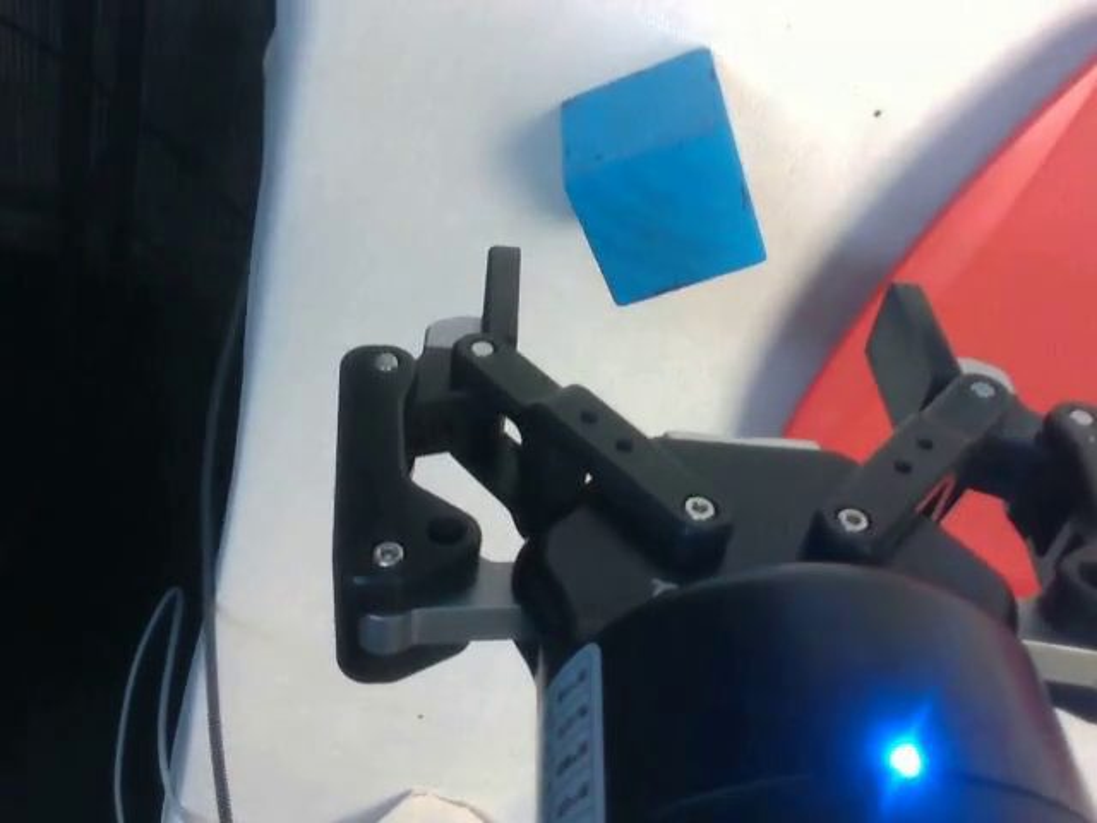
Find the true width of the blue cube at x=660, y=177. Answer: Close to 5.0 centimetres.
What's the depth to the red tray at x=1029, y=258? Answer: 37.6 centimetres from the camera.
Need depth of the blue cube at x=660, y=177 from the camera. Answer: That's 29.9 centimetres.
